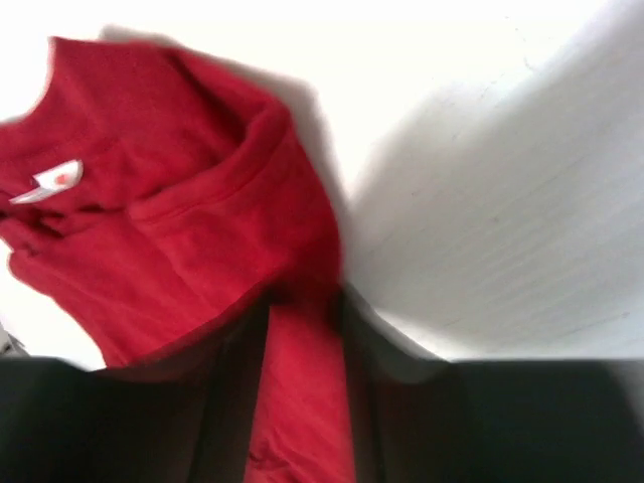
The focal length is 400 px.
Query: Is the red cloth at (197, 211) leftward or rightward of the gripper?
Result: left
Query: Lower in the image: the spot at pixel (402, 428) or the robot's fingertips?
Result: the spot at pixel (402, 428)
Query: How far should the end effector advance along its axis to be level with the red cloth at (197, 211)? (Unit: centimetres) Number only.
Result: 1.3
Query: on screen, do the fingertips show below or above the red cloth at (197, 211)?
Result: below
